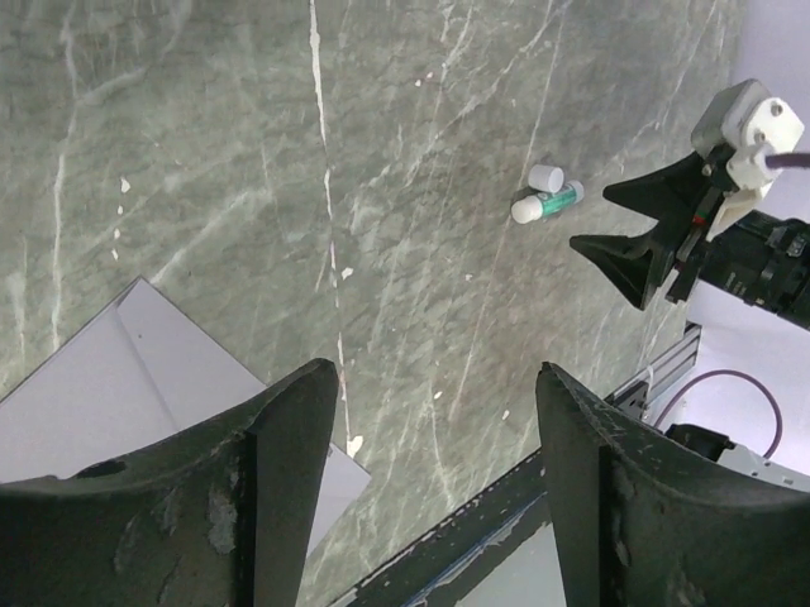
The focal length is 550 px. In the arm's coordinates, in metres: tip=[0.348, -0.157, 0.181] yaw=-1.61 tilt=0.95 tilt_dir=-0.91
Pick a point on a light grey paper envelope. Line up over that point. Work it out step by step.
Light grey paper envelope: pixel (139, 378)
Going straight down, the gripper lands at: (184, 259)
Offset right in the image ≈ -0.029 m
Offset up in the image ≈ -0.053 m
Image right, in the arm's axes = (cos(yaw), sin(yaw)) = (cos(-1.61), sin(-1.61)) = (-0.039, -0.999)
Image up, in the arm's axes = (-sin(yaw), cos(yaw)) = (0.999, -0.039)
Move = offset right * image right + offset up * image up = -0.029 * (-0.039, -0.999) + (-0.053) * (0.999, -0.039) = (-0.052, 0.031) m
Goal = tip + move = (0.348, -0.157) + (-0.052, 0.031) = (0.296, -0.126) m
Distance to move = sqrt((-0.052)^2 + 0.031^2) = 0.061 m
Already lined up (within 0.02 m)? 0.061 >= 0.02, so no
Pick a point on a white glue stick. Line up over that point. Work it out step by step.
White glue stick: pixel (542, 205)
Going straight down, the gripper lands at: (184, 259)
Offset right in the image ≈ 0.263 m
Offset up in the image ≈ 0.000 m
Image right, in the arm's axes = (cos(yaw), sin(yaw)) = (cos(-1.61), sin(-1.61)) = (-0.039, -0.999)
Image up, in the arm's axes = (-sin(yaw), cos(yaw)) = (0.999, -0.039)
Move = offset right * image right + offset up * image up = 0.263 * (-0.039, -0.999) + 0.000 * (0.999, -0.039) = (-0.010, -0.263) m
Goal = tip + move = (0.348, -0.157) + (-0.010, -0.263) = (0.338, -0.420) m
Distance to move = sqrt((-0.010)^2 + (-0.263)^2) = 0.263 m
Already lined up (within 0.02 m)? 0.263 >= 0.02, so no
